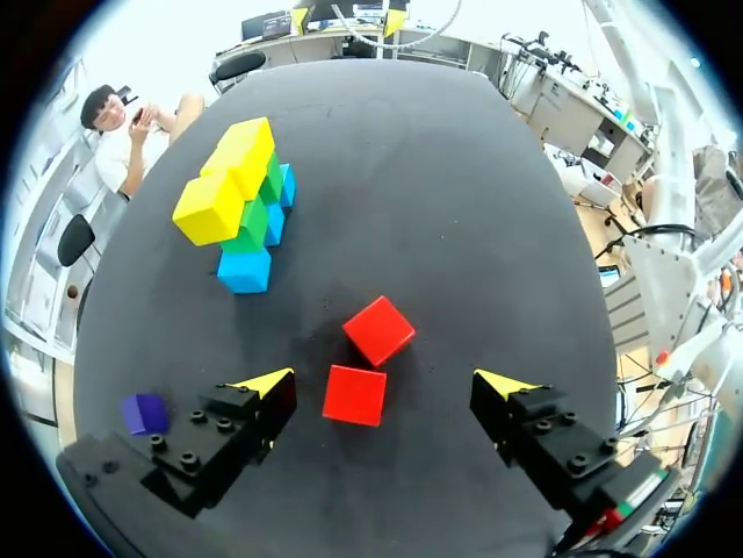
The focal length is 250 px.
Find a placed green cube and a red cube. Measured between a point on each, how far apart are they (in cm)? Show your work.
Placed green cube: at (253, 221), depth ~ 13.8 cm
Red cube: at (377, 330), depth ~ 13.7 cm
Gap across the image ~ 10.4 cm
Depth gap = 13.8 - 13.7 = 0.1 cm
Distance = sqrt(gap across the image**2 + depth gap**2) = sqrt(10.4**2 + 0.1**2) = 10.4 cm
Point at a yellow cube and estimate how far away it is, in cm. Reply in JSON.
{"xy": [207, 214], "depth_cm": 9.9}
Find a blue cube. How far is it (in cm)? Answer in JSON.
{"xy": [244, 270], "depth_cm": 14.6}
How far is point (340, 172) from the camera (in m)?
0.231
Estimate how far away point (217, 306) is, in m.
0.166
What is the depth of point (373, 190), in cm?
22.1
